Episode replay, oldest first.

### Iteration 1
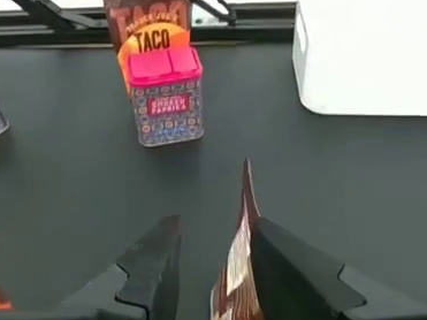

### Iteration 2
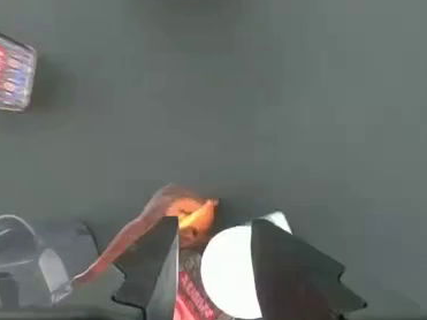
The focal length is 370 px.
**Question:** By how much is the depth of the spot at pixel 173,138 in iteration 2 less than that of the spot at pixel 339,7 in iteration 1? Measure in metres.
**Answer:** 0.130

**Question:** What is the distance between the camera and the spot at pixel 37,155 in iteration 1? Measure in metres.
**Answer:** 0.367

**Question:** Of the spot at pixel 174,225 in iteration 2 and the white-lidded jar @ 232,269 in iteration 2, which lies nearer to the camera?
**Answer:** spot at pixel 174,225 in iteration 2

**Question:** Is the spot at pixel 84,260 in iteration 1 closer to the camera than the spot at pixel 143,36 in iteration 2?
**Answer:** Yes

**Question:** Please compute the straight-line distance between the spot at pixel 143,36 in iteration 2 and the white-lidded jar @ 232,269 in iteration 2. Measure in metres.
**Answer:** 0.232

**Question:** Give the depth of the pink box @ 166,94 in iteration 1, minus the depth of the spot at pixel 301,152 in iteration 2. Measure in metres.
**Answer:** 0.047

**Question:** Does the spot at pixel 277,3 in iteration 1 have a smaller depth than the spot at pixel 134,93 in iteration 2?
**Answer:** No

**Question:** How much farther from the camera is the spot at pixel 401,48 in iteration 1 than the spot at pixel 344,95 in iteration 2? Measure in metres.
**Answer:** 0.072

